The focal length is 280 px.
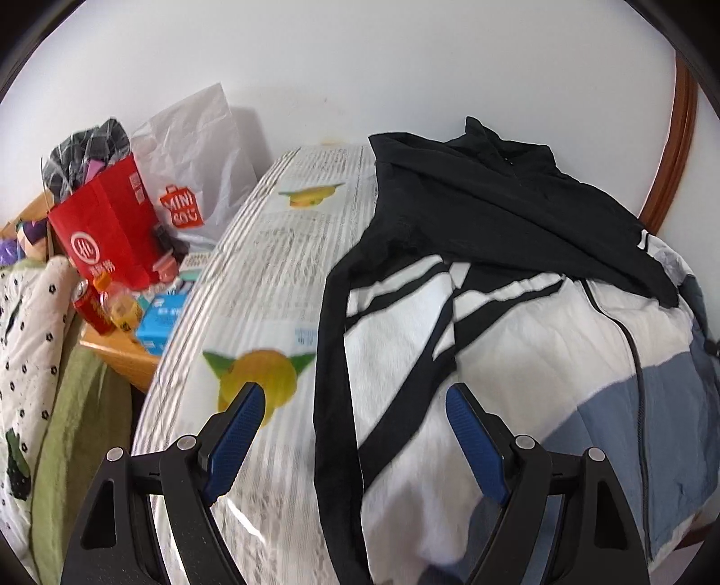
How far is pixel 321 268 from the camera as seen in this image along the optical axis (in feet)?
0.813

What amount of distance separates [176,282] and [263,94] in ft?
1.341

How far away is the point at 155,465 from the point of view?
0.191 ft

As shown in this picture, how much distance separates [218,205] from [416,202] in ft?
1.217

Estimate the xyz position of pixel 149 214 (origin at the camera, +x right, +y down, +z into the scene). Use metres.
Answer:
(-0.425, -0.201, 0.435)

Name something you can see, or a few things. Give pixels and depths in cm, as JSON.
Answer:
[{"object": "jacket", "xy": [518, 342], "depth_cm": 17.8}, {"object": "bed", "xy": [279, 279], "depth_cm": 24.0}]

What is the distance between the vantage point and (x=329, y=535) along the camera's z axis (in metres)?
0.108

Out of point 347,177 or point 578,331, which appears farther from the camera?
point 347,177

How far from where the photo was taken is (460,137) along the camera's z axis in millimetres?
418

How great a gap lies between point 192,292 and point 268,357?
11.7 centimetres

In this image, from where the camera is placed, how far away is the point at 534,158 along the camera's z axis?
409 millimetres

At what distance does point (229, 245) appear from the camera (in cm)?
27.6

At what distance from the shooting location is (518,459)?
62 millimetres

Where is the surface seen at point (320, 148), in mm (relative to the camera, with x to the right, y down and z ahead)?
(-64, -304, 452)

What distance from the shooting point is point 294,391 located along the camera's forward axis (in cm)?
17.6

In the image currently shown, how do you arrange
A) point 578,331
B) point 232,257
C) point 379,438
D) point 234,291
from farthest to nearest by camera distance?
point 232,257 > point 234,291 > point 578,331 > point 379,438

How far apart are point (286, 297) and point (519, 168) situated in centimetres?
49.7

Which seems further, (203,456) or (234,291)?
(234,291)
